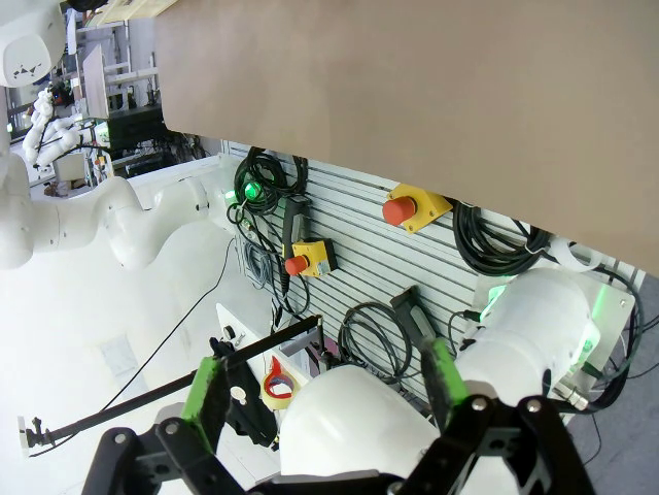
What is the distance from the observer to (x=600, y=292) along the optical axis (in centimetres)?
40.2

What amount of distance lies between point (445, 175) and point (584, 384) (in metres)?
0.377

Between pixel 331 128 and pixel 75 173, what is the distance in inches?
176.04

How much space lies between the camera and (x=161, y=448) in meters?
0.094

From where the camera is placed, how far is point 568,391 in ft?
1.394

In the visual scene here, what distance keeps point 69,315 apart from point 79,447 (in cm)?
93.1

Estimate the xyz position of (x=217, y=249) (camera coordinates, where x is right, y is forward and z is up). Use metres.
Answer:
(-0.655, 2.155, 0.040)

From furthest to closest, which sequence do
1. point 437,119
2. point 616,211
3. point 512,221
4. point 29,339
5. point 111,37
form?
point 111,37
point 29,339
point 512,221
point 437,119
point 616,211

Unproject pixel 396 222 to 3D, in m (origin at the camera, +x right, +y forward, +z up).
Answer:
(0.099, 0.528, 0.048)

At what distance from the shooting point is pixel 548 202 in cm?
31.3

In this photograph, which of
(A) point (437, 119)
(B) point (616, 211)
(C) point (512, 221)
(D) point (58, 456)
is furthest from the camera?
(D) point (58, 456)

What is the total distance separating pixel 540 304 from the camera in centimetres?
40.6

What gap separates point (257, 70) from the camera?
56.5 centimetres

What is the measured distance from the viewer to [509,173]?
334 millimetres

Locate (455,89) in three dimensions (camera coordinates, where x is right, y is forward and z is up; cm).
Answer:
(13.1, 34.1, 17.1)

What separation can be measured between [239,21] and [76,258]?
1579 mm

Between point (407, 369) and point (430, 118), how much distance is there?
0.566 m

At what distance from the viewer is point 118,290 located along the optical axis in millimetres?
1802

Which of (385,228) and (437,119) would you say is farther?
(385,228)

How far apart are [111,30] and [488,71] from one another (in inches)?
245.75

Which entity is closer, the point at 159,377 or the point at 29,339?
the point at 29,339

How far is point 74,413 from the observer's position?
174.0 centimetres

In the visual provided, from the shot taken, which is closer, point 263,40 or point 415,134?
point 415,134
